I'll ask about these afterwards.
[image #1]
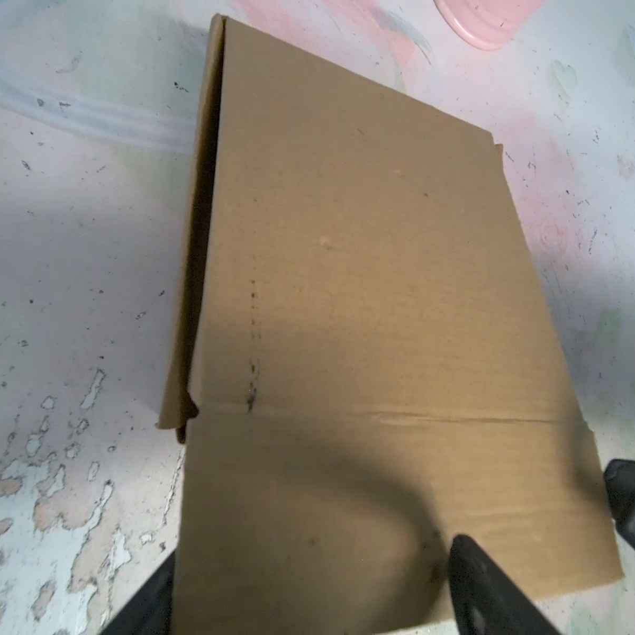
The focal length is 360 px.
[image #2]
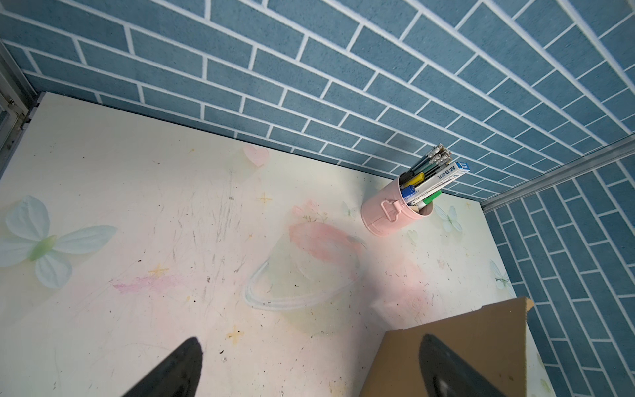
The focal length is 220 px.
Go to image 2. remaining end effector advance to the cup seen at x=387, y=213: 352 mm
